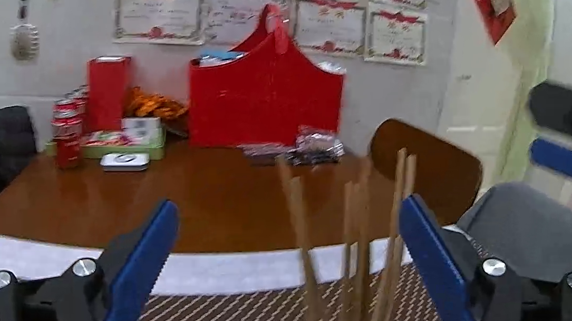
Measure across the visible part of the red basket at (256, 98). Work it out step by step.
True size ≈ 40.3 cm
Opposite edges: (189, 75), (342, 75)
Apparent size = 342 − 189 = 153 px
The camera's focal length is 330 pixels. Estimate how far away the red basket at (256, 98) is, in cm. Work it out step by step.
Depth = focal length × true size ÷ apparent size = 330 × 40.3 ÷ 153 = 86.9 cm
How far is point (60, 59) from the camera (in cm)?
79.5
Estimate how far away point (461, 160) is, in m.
0.72
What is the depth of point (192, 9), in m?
0.89
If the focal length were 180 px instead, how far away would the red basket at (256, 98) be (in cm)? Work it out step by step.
Depth = focal length × true size ÷ apparent size = 180 × 40.3 ÷ 153 = 47.4 cm
